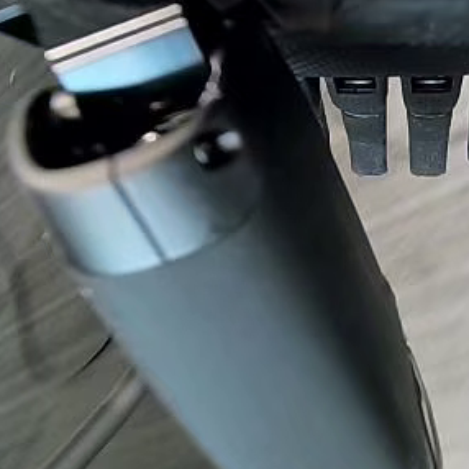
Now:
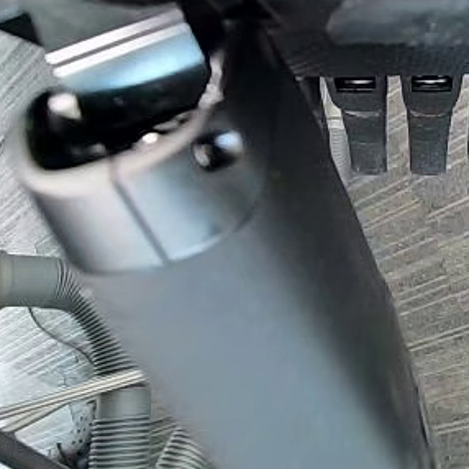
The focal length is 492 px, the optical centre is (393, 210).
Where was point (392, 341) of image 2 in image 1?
on the gripper
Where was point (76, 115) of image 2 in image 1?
on the gripper
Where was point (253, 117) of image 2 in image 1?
on the gripper
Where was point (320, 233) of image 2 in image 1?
on the gripper
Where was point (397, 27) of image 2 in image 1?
on the gripper
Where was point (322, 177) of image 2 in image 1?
on the gripper
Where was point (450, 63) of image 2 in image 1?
on the gripper
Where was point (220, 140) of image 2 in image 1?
on the gripper
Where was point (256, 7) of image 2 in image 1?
on the gripper
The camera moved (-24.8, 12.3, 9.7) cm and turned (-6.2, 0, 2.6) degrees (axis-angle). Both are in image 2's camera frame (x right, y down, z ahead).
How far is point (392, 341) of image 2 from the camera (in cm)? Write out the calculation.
In image 1: it moves with the camera, so can't triangulate
Estimated depth ≈ 7.8 cm
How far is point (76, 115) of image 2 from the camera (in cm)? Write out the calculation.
In image 1: it moves with the camera, so can't triangulate
Estimated depth ≈ 5.4 cm
